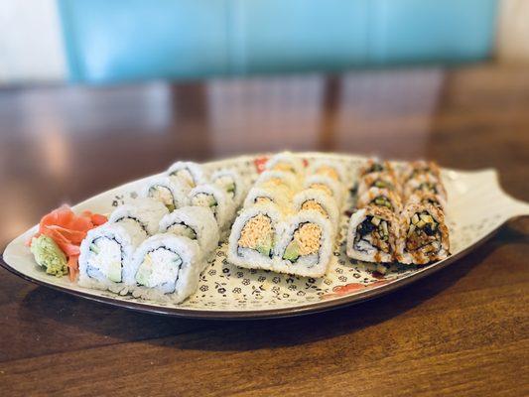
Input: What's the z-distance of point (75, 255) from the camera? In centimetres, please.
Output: Around 50 cm
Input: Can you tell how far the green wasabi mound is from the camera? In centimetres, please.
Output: Around 49 cm
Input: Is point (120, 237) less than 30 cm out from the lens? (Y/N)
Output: N
